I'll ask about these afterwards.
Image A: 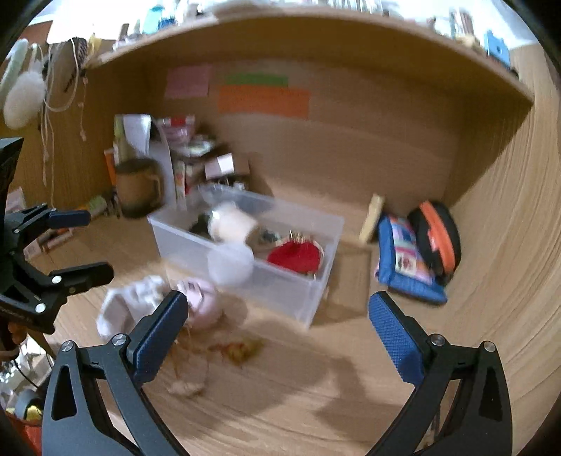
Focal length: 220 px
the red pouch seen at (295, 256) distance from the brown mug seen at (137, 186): 13.2 inches.
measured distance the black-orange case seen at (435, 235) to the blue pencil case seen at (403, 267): 2.8 inches.
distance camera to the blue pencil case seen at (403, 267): 10.9 inches.
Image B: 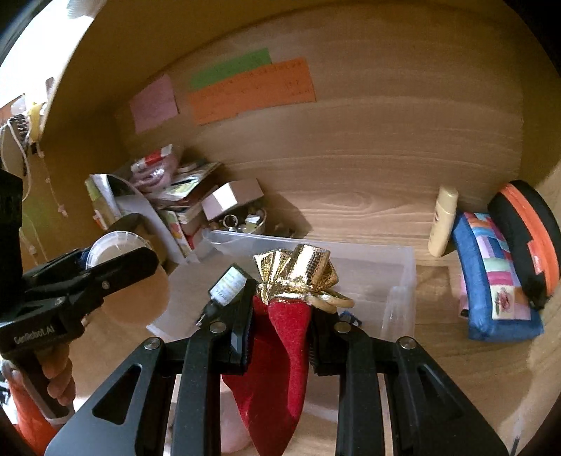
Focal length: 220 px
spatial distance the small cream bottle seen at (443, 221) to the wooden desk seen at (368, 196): 4.6 inches.
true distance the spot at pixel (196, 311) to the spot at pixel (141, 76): 16.4 inches.
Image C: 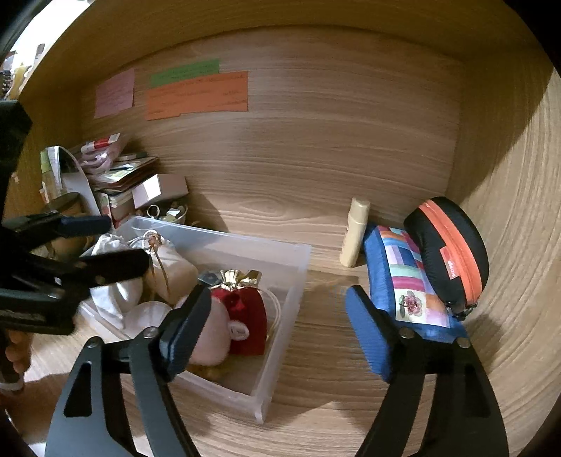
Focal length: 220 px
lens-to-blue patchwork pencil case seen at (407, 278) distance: 7.7 inches.
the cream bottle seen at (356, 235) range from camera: 11.0 inches.
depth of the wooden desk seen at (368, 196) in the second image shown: 11.6 inches.
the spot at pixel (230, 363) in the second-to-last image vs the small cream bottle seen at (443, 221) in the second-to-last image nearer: The spot at pixel (230, 363) in the second-to-last image.
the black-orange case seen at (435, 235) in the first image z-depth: 10.4 inches.
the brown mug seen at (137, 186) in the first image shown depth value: 14.3 inches.
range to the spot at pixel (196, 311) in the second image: 11.0 inches.
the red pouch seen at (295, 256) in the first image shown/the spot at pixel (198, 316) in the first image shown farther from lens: The red pouch seen at (295, 256) in the first image shown.
